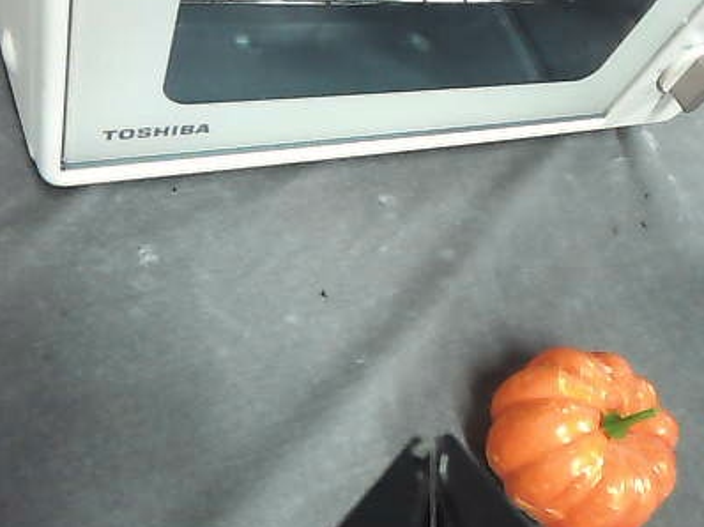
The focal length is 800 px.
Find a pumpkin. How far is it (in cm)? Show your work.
Position in the image: (584, 435)
Edges: (515, 375), (651, 511)
Size in pixels = sqrt((651 - 515)^2 + (511 - 375)^2) = 192 px
Actual size ≈ 8.0 cm
Depth = focal length * actual size / size in pixels = 800 * 8.0 / 192 = 33.3 cm
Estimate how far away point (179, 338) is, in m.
0.337
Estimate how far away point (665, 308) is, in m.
0.463
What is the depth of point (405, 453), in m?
0.112
